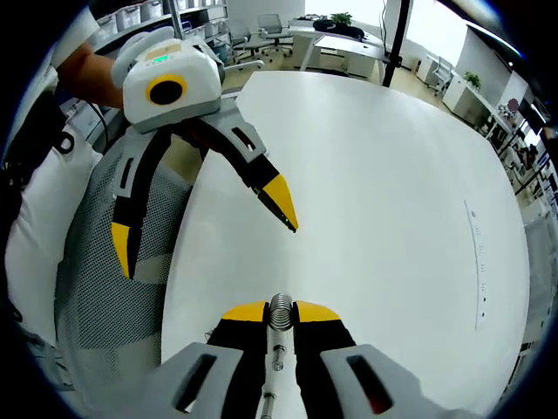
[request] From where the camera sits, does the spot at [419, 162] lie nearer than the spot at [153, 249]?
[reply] nope
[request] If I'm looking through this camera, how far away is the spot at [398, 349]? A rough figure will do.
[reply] 17 centimeters
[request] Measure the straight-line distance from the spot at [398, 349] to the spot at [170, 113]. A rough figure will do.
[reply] 37 centimeters
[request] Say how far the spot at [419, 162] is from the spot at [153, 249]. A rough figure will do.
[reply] 53 centimeters
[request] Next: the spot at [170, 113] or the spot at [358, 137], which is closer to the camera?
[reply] the spot at [170, 113]
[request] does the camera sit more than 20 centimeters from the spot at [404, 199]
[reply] yep
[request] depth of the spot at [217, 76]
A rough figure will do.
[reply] 9 centimeters
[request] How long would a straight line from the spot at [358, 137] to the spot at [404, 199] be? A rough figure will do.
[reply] 15 centimeters
